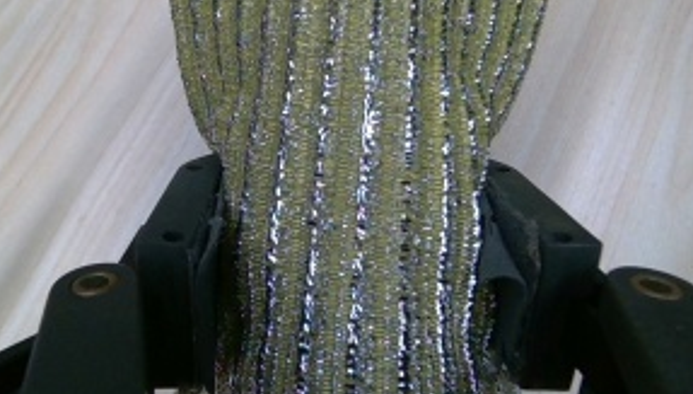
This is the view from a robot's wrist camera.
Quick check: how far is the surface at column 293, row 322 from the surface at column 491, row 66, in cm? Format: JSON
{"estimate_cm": 5.0}

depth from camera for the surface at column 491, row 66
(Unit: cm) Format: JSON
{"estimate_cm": 8.4}

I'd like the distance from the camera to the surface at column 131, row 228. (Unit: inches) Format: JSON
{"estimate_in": 6.4}

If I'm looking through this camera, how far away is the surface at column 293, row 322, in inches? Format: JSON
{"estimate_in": 3.0}

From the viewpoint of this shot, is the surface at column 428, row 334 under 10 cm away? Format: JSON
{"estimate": true}

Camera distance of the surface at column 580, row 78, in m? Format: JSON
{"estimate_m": 0.176}

